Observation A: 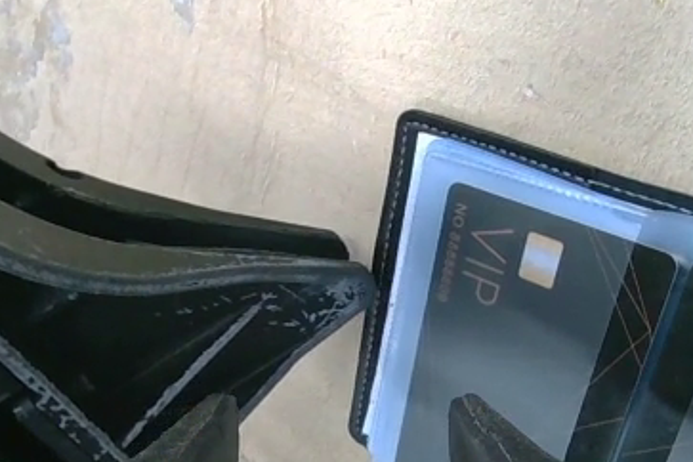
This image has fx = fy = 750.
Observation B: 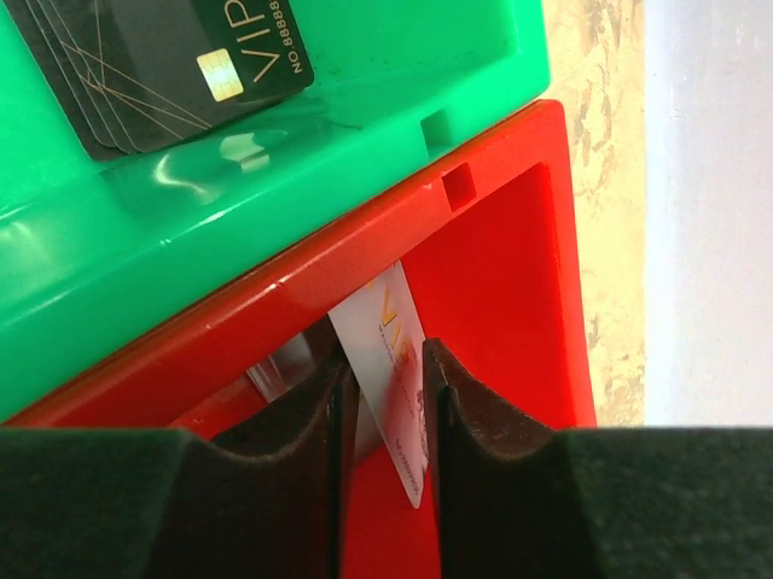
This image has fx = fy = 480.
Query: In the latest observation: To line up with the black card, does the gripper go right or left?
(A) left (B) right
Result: (A) left
